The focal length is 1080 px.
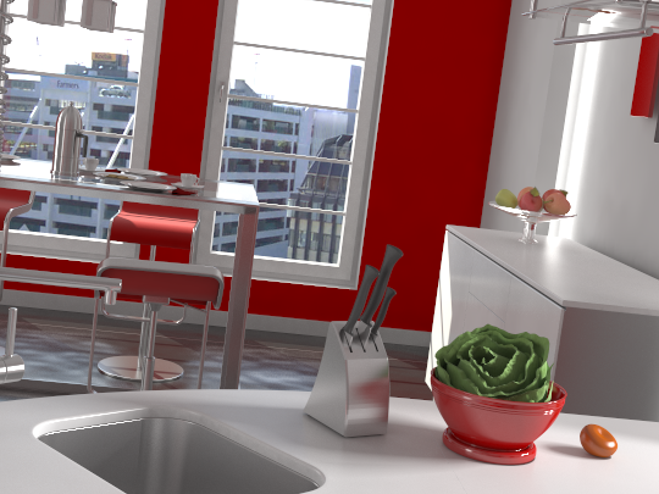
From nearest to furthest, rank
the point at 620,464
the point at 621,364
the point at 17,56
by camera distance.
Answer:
the point at 620,464, the point at 621,364, the point at 17,56

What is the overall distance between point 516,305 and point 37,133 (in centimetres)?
342

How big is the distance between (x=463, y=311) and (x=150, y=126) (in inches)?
97.5

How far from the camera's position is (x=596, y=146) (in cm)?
527

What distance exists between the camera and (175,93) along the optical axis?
6.18 metres

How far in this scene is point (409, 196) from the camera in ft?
21.0

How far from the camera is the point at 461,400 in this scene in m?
1.75

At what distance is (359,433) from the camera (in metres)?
1.83

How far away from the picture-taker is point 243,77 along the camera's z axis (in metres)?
6.33

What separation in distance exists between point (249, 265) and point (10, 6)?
297 cm

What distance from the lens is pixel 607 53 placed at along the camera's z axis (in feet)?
17.2

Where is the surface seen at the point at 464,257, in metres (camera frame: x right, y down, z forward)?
(0.60, 0.05, 4.83)

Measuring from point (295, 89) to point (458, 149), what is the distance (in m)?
1.02

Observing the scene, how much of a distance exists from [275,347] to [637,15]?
178 inches

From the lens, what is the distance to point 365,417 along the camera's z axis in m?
1.83

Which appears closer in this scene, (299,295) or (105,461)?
(105,461)

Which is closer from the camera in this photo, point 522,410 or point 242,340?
point 522,410

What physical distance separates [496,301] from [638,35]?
2746 mm

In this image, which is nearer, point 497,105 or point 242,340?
point 242,340

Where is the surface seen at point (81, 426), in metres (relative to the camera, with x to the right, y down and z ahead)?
(-0.40, 0.29, 1.76)

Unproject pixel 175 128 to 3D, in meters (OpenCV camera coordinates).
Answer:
(-0.89, -0.68, 6.21)

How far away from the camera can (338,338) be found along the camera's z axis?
1.83 metres

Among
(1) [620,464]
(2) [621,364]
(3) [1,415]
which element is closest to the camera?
(3) [1,415]
